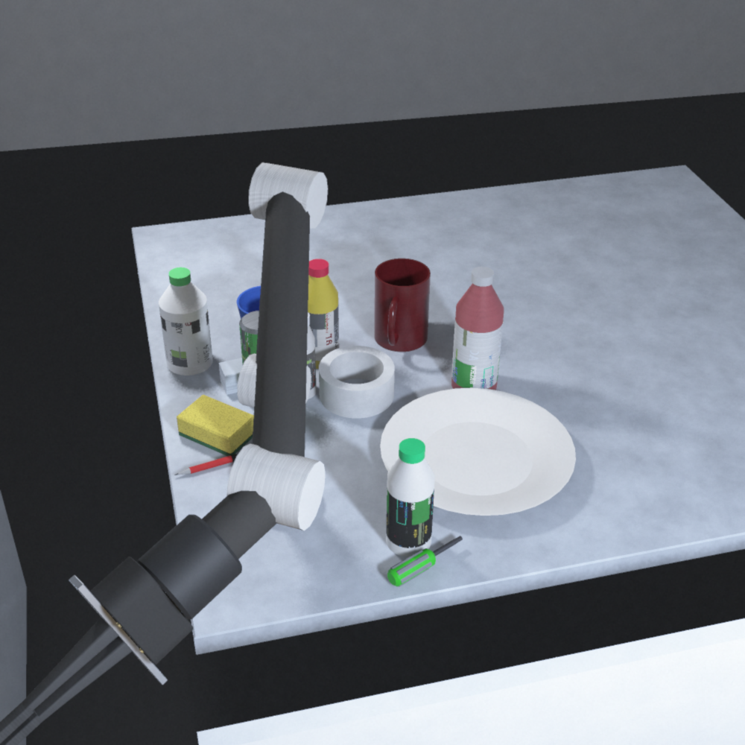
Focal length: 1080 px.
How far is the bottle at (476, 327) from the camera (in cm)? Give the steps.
Actual span ≈ 6.4 cm
Opposite edges: (454, 326), (501, 330)
Span in the image = √((501 − 454)² + (330 − 326)²) = 47 px
Depth = focal length × actual span / span in the image = 1080 × 6.4 / 47 = 147.1 cm
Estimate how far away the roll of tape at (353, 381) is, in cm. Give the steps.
Actual span ≈ 10.3 cm
Opposite edges: (319, 381), (393, 381)
Span in the image = 393 − 319 = 74 px
Depth = focal length × actual span / span in the image = 1080 × 10.3 / 74 = 150.3 cm
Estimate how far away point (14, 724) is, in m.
0.85
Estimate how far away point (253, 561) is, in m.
1.28
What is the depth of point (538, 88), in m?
4.44
